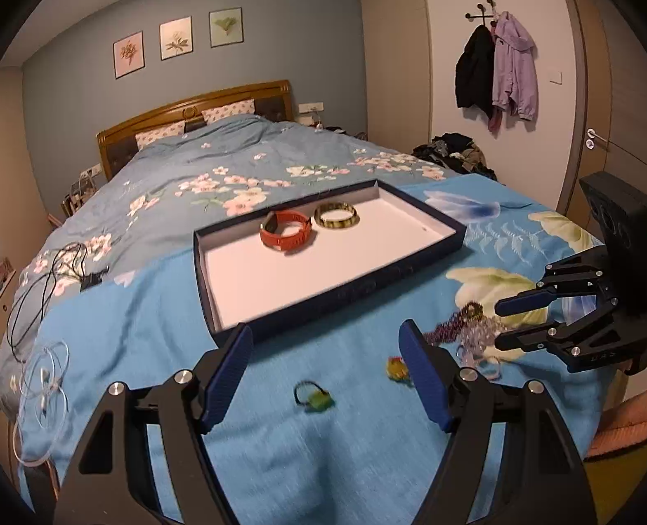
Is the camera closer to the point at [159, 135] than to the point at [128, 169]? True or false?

False.

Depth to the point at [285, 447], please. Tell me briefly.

13.1cm or so.

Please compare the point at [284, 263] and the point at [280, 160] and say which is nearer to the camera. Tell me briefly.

The point at [284, 263], by the look of it.

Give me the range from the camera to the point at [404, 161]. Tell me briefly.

Close to 89.2cm.

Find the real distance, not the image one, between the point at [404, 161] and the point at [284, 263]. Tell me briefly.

Around 80.4cm.

